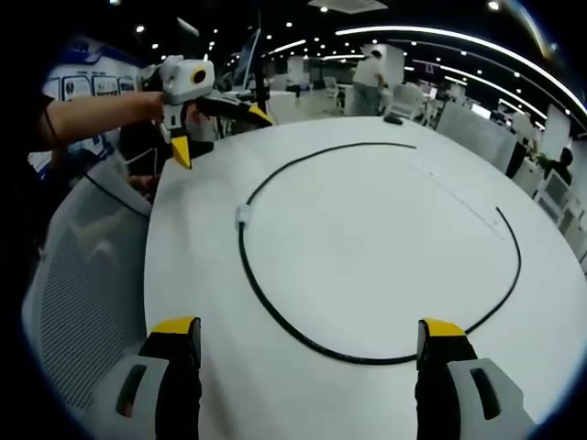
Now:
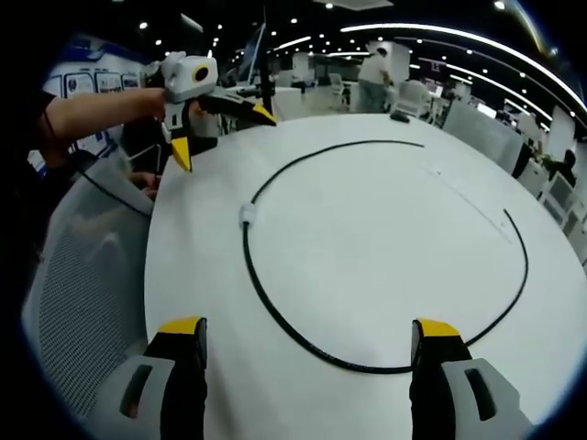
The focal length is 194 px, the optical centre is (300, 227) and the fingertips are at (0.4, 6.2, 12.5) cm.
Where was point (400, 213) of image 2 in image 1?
[392, 212]
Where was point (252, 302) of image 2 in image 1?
[249, 301]
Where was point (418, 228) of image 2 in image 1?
[410, 227]
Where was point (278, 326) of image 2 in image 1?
[275, 323]
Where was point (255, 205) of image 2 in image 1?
[250, 207]
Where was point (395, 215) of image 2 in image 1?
[387, 215]
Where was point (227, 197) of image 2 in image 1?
[223, 199]
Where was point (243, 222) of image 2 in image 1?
[239, 222]
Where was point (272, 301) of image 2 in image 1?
[269, 299]
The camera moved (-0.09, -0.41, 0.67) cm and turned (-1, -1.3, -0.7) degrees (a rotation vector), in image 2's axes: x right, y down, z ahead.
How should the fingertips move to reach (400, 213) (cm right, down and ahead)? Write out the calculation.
Same point in image 1: (392, 212)
Lens distortion: small
With the camera's turn undone = (392, 212) rotated by (1, 1.3, 0.7) degrees = (398, 210)
Shift in y = 210 - 213 = -3 px, too small to triangulate
Depth ~ 26.4 cm
Right of the camera ~ 15.0 cm
Down from the camera ~ -2.2 cm
From the fingertips = (right, down, depth) - fingertips = (15.0, -2.2, 26.4) - (0.4, 6.2, 12.5) = (14.6, -8.4, 13.9) cm
Would closing now pinch that exact spot? no
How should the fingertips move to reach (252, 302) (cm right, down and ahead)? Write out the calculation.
Same point in image 1: (249, 301)
Lens distortion: small
With the camera's turn undone = (249, 301) rotated by (1, 1.3, 0.7) degrees = (253, 296)
Shift in y = 296 - 302 = -6 px, too small to triangulate
Depth ~ 17.7 cm
Right of the camera ~ -4.7 cm
Down from the camera ~ 7.4 cm
From the fingertips = (right, down, depth) - fingertips = (-4.7, 7.4, 17.7) - (0.4, 6.2, 12.5) = (-5.1, 1.2, 5.2) cm
Would closing now pinch that exact spot? no
